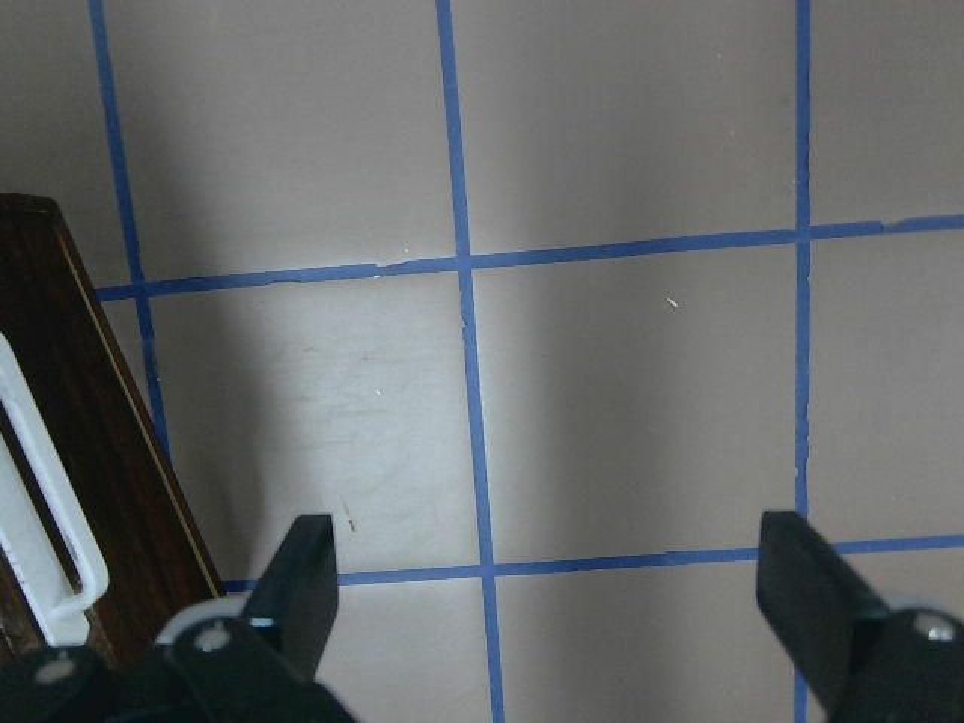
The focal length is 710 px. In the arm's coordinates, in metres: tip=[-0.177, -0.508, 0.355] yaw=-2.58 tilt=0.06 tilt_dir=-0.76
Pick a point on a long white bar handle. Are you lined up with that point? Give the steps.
Long white bar handle: at (57, 609)
Going straight down, the gripper lands at: (528, 340)
Error right in the picture ≈ -0.252 m
Error up in the picture ≈ -0.120 m
Picture right, in the arm's axes = (cos(yaw), sin(yaw)) = (cos(-2.58), sin(-2.58)) = (-0.846, -0.533)
Picture up, in the arm's axes = (-sin(yaw), cos(yaw)) = (0.533, -0.846)
Move = error right · picture right + error up · picture up = -0.252 · (-0.846, -0.533) + (-0.120) · (0.533, -0.846) = (0.149, 0.236) m
New position = tip + move = (-0.177, -0.508) + (0.149, 0.236) = (-0.028, -0.272) m
Distance to move = √(0.149² + 0.236²) = 0.279 m
Lined up (within 0.02 m)? 0.279 ≥ 0.02, so no
